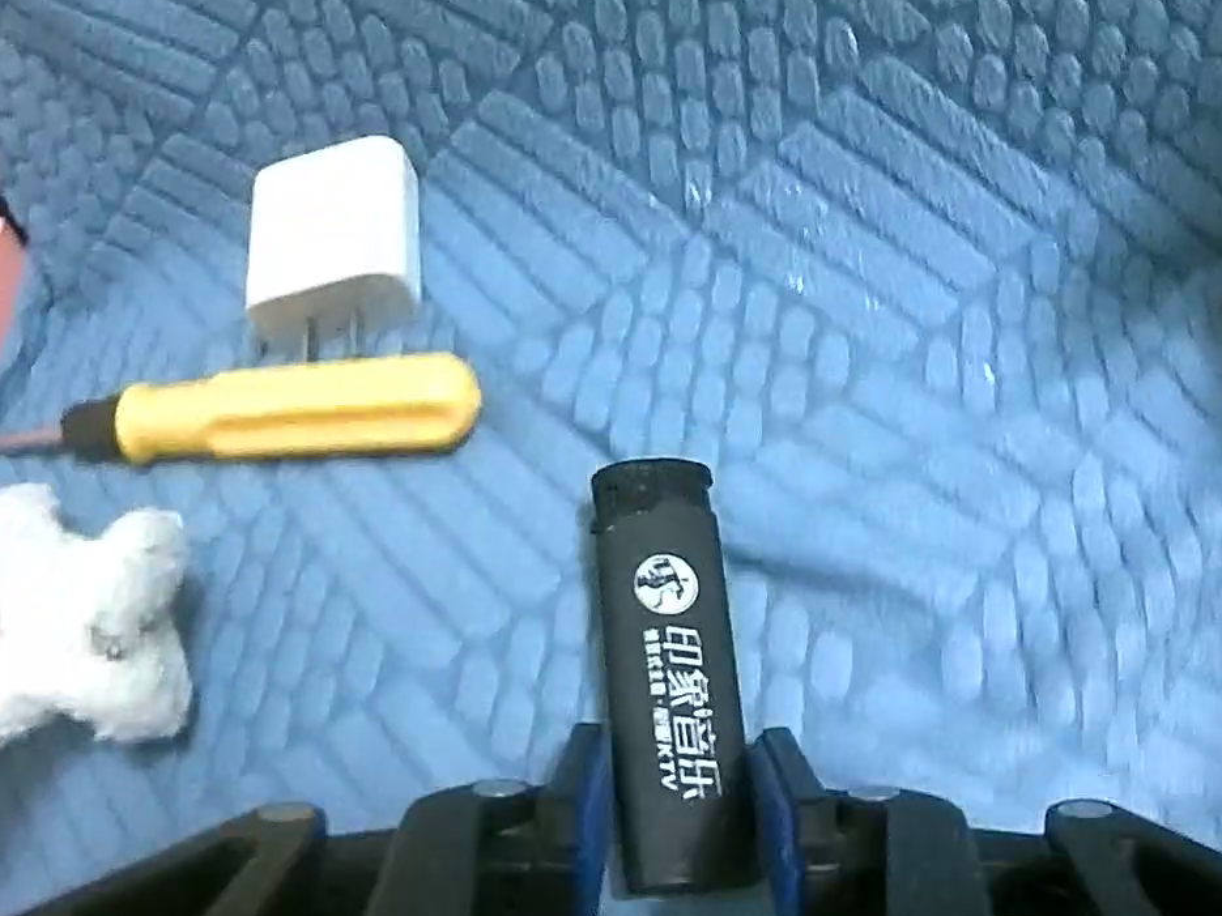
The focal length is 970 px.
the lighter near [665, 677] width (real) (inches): 0.8
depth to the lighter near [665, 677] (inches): 6.0
